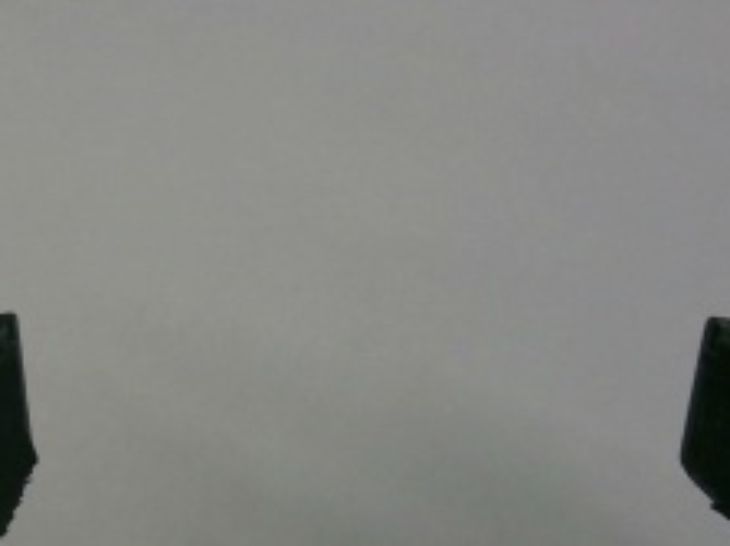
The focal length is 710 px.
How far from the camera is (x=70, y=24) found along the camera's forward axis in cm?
32.0

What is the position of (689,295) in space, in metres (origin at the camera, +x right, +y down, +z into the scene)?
(0.093, 0.007, 0.217)

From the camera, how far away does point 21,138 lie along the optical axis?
0.878 ft

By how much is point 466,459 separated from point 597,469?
3.2 centimetres

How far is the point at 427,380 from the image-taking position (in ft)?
0.650

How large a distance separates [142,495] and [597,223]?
161mm

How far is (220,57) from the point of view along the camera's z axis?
0.986ft

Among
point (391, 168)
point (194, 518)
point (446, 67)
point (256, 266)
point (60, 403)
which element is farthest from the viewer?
point (446, 67)

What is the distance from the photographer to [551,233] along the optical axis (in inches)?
9.19

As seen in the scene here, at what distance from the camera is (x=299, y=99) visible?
0.281 meters

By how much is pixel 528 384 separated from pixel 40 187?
18.1 centimetres

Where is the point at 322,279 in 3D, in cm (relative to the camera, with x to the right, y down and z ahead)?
(-1.4, 0.2, 22.1)

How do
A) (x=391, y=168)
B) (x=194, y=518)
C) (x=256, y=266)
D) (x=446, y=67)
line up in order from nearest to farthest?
(x=194, y=518)
(x=256, y=266)
(x=391, y=168)
(x=446, y=67)

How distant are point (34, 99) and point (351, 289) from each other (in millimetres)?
167

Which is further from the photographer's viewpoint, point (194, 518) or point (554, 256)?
point (554, 256)

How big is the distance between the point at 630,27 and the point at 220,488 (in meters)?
0.250

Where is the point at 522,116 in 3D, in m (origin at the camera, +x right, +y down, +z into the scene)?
(0.057, -0.058, 0.271)

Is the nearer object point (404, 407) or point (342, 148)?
point (404, 407)

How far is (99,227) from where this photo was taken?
9.29 inches

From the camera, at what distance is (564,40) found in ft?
0.994

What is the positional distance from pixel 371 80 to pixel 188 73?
0.250 feet

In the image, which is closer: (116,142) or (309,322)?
(309,322)

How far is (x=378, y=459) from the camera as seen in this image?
0.182m
